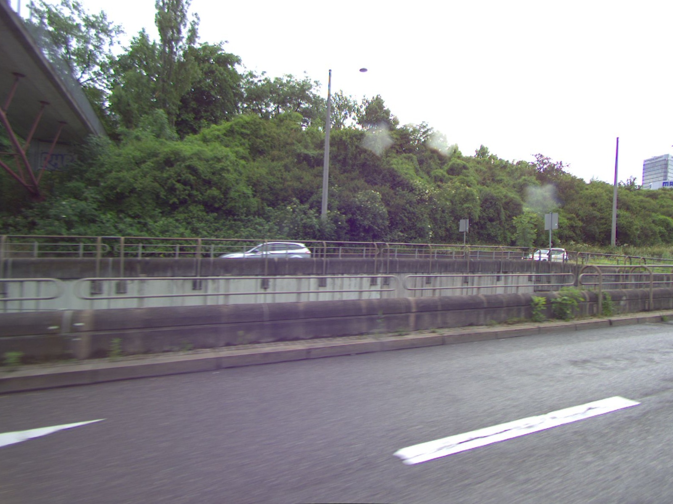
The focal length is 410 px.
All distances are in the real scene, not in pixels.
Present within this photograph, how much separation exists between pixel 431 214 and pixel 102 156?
71.8 feet

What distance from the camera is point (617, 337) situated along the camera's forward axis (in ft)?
25.1

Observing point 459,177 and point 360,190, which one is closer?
point 360,190

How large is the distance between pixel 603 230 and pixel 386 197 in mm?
27418

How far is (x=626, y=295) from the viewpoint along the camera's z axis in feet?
36.1

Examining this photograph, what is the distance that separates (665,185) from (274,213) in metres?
72.5

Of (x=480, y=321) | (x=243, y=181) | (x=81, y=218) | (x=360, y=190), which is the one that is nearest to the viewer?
(x=480, y=321)

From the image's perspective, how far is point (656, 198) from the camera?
53777 mm

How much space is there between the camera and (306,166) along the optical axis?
30.1 meters

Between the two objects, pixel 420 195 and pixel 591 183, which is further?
pixel 591 183

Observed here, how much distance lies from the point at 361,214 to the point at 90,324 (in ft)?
73.3

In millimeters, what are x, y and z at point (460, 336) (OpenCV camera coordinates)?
(2293, 1502, 7574)

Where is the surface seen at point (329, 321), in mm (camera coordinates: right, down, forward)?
(-119, 1127, 7033)

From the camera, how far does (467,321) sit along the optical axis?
27.3ft

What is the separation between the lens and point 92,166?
75.8 feet

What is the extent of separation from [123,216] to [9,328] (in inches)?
697

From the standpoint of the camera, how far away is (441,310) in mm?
8111

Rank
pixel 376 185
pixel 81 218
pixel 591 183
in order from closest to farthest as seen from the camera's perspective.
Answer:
pixel 81 218
pixel 376 185
pixel 591 183

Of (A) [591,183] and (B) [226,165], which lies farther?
(A) [591,183]

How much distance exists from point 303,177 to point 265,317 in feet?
70.8

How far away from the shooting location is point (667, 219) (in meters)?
47.2

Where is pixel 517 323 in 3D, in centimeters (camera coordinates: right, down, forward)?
(368, 141, 833)

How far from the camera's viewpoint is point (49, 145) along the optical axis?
85.9 feet
